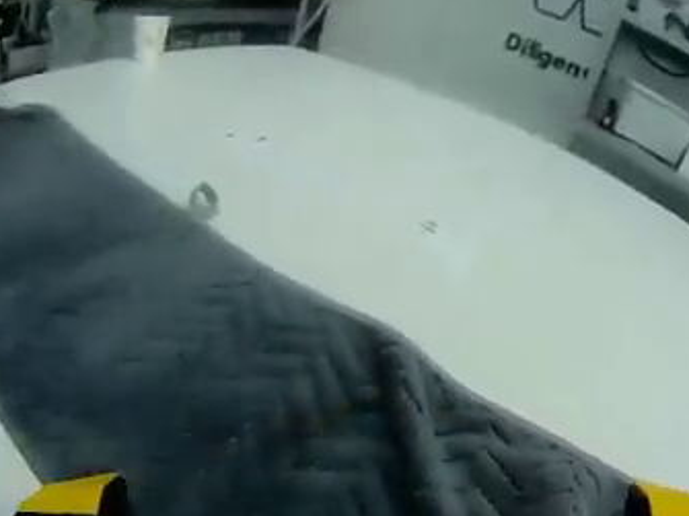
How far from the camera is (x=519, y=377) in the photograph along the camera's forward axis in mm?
236

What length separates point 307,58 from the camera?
95.0 centimetres

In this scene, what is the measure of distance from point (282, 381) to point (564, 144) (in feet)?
8.157

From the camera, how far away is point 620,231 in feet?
1.615

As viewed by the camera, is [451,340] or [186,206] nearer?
[451,340]

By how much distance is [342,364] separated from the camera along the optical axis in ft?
0.686

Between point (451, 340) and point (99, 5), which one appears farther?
point (99, 5)

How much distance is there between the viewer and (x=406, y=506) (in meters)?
0.151

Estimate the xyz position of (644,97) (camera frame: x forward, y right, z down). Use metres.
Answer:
(1.544, 1.349, -0.764)

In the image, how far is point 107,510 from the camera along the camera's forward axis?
0.262 feet

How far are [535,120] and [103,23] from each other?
2562mm

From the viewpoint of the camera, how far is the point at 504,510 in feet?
0.505

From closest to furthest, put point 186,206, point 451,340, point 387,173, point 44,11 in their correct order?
point 451,340, point 186,206, point 387,173, point 44,11

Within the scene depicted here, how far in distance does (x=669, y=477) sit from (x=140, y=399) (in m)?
0.294

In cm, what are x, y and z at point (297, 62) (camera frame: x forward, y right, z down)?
(87.3, -10.4, -42.4)

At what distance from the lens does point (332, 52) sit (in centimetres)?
257.9

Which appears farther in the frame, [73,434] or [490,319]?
[490,319]

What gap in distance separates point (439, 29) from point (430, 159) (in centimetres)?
221.7

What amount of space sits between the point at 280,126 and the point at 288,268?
10.81 inches

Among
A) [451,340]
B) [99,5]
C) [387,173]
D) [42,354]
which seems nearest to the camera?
[42,354]

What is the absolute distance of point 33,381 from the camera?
15.7 cm

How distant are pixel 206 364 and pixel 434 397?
112mm

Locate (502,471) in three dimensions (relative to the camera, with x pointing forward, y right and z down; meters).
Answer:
(0.174, 0.073, 0.098)
